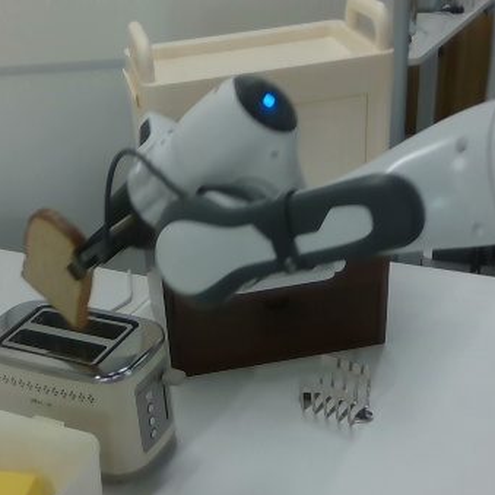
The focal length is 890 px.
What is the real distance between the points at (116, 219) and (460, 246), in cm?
39.0
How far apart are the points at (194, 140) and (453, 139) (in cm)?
25.6
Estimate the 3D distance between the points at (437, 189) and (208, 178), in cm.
25.1
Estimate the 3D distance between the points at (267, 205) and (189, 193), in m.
0.165
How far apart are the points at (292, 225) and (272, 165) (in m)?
0.123
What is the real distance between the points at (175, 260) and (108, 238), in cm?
20.8
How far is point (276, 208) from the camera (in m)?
0.724
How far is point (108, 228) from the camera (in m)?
0.966
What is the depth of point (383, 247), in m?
0.690
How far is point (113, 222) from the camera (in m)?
0.958
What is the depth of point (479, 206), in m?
0.660
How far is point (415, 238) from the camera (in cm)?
68.5
